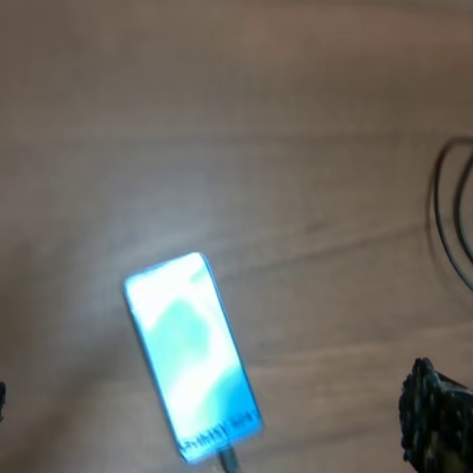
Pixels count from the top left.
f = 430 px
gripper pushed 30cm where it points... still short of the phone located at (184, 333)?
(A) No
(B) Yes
(A) No

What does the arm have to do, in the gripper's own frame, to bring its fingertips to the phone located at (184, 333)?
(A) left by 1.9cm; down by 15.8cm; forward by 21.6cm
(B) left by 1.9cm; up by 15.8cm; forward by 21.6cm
(A) left by 1.9cm; down by 15.8cm; forward by 21.6cm

